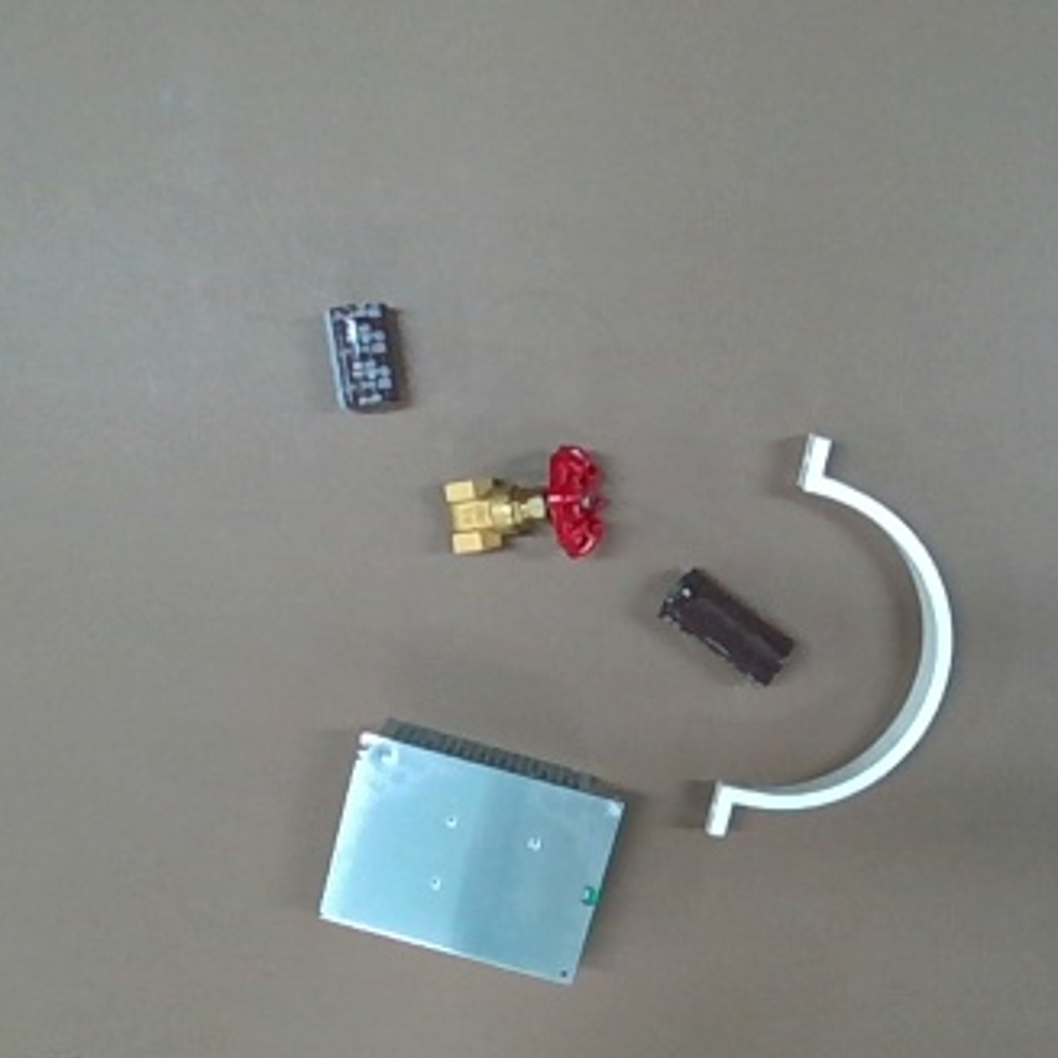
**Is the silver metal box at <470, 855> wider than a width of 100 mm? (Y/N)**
Y

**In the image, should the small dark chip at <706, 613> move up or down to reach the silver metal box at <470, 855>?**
down

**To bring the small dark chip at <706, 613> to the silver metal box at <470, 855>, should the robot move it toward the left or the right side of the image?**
left

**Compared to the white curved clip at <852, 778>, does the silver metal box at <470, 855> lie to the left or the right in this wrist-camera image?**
left

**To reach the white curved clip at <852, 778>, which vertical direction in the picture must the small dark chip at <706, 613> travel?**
down

